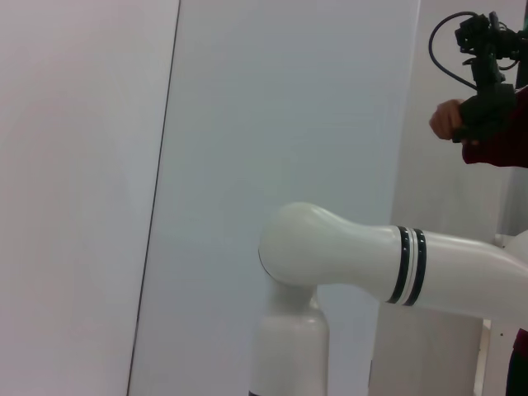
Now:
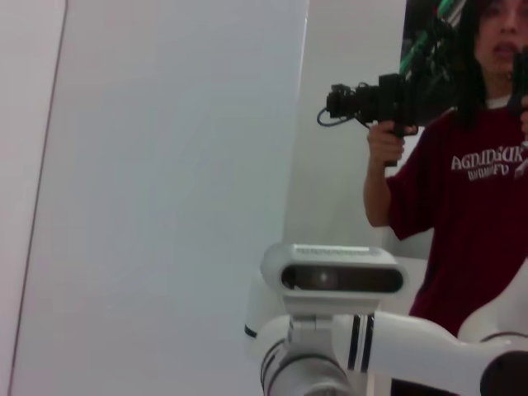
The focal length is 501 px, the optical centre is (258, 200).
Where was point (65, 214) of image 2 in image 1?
[183, 184]
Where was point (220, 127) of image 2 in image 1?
[329, 97]
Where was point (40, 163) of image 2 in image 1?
[160, 136]
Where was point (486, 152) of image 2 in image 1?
out of view
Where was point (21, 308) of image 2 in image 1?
[145, 268]
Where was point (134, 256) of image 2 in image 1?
[245, 224]
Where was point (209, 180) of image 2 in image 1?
[318, 151]
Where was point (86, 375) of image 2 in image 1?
[201, 333]
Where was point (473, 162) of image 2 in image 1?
out of view
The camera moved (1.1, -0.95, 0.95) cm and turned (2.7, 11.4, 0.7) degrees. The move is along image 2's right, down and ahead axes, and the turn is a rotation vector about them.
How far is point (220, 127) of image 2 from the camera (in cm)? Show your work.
In image 1: (329, 97)
Lens distortion: small
Corrected for the turn = (329, 97) rotated by (-2.7, -11.4, -0.7) degrees = (228, 122)
Disparity in x = 228 - 220 = 8 px, too small to triangulate
Depth: about 83.4 cm
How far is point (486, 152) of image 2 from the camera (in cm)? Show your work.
In image 1: out of view, so can't triangulate
Depth: about 107.6 cm
